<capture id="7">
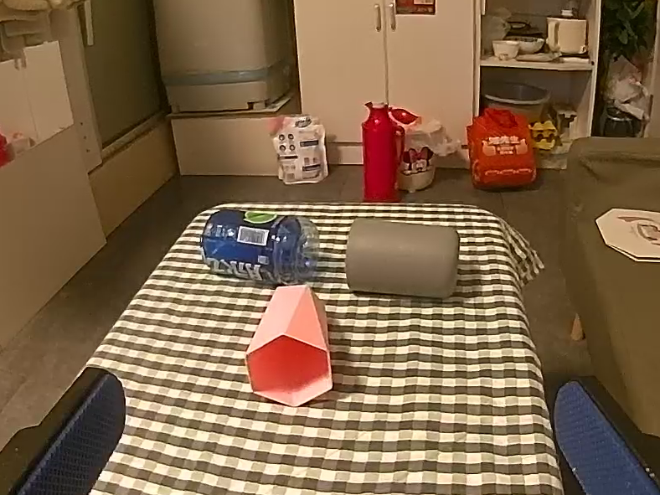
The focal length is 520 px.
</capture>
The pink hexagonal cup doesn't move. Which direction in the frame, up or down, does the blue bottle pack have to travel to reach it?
Down.
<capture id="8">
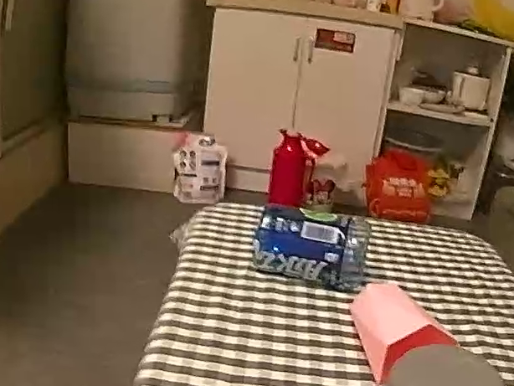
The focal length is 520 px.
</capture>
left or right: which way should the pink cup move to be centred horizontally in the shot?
Left.
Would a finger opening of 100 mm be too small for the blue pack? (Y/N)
N.
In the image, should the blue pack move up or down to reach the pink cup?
Down.
